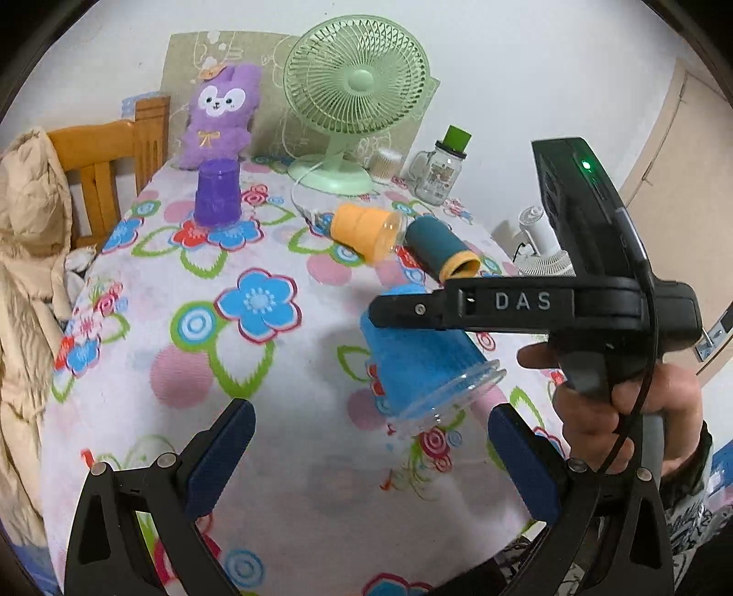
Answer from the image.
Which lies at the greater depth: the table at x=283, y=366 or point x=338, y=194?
Point x=338, y=194
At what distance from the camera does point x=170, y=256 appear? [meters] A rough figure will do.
0.26 m
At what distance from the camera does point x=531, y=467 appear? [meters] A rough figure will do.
0.07 m
